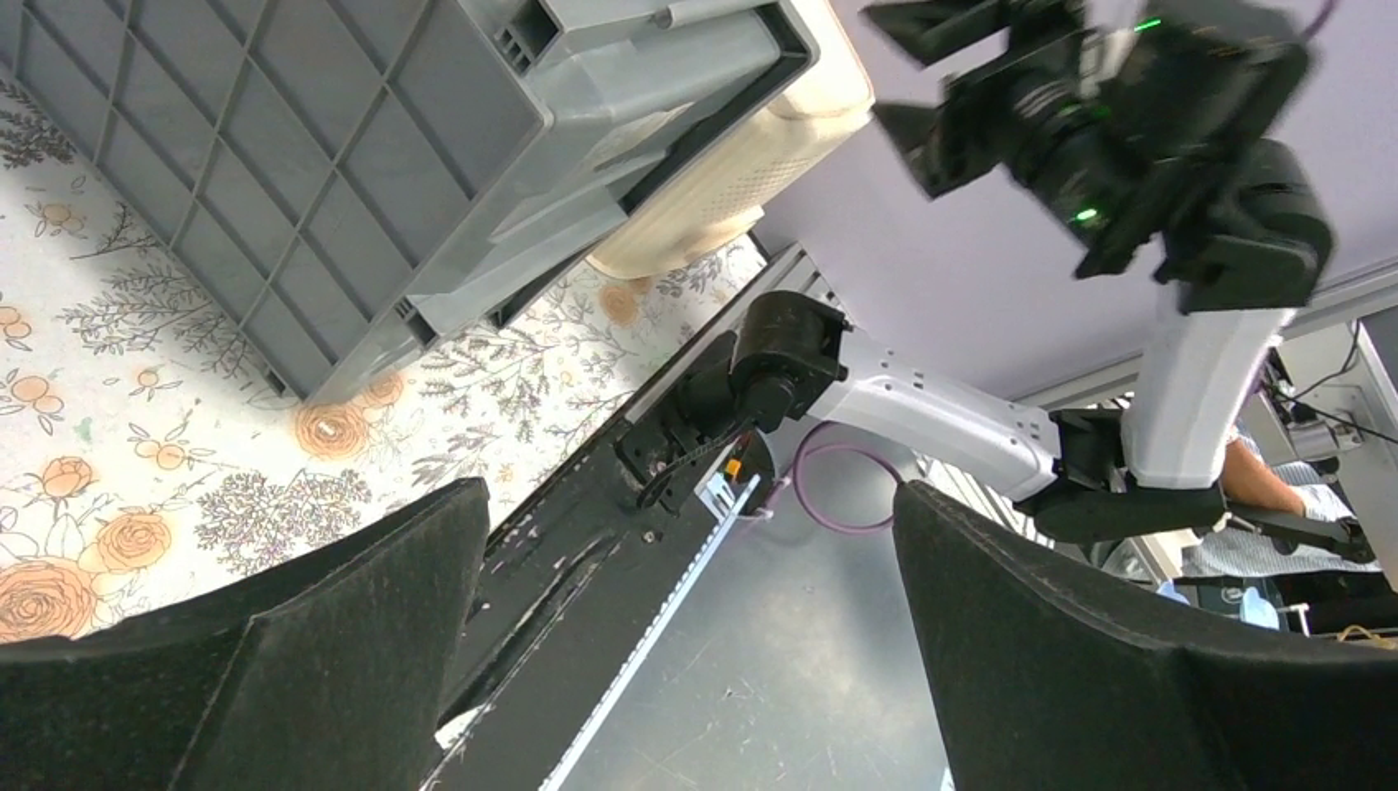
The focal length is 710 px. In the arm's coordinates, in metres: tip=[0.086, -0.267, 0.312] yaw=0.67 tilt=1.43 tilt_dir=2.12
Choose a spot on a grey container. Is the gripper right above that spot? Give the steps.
Grey container: pixel (376, 155)
Going straight down, the gripper lands at: (295, 664)
Offset right in the picture ≈ -0.062 m, after correcting for the viewing angle (in raw pixels, the point is right of the landing spot)
Offset up in the picture ≈ 0.144 m
Picture right, in the arm's axes = (cos(yaw), sin(yaw)) = (cos(0.67), sin(0.67)) = (0.784, 0.621)
Picture up, in the arm's axes = (-sin(yaw), cos(yaw)) = (-0.621, 0.784)
Move = offset right × picture right + offset up × picture up = -0.062 × (0.784, 0.621) + 0.144 × (-0.621, 0.784) = (-0.138, 0.074) m
Target = tip + move = (0.086, -0.267) + (-0.138, 0.074) = (-0.052, -0.193) m
Distance to move = √((-0.138)² + 0.074²) = 0.157 m
Lined up (within 0.02 m)? 0.157 ≥ 0.02, so no
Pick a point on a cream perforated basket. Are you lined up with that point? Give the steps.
Cream perforated basket: pixel (701, 213)
Going straight down, the gripper lands at: (295, 664)
Offset right in the picture ≈ 0.175 m
Offset up in the picture ≈ 0.338 m
Picture right, in the arm's axes = (cos(yaw), sin(yaw)) = (cos(0.67), sin(0.67)) = (0.784, 0.621)
Picture up, in the arm's axes = (-sin(yaw), cos(yaw)) = (-0.621, 0.784)
Move = offset right × picture right + offset up × picture up = 0.175 × (0.784, 0.621) + 0.338 × (-0.621, 0.784) = (-0.073, 0.374) m
Target = tip + move = (0.086, -0.267) + (-0.073, 0.374) = (0.013, 0.107) m
Distance to move = √((-0.073)² + 0.374²) = 0.381 m
Lined up (within 0.02 m)? 0.381 ≥ 0.02, so no
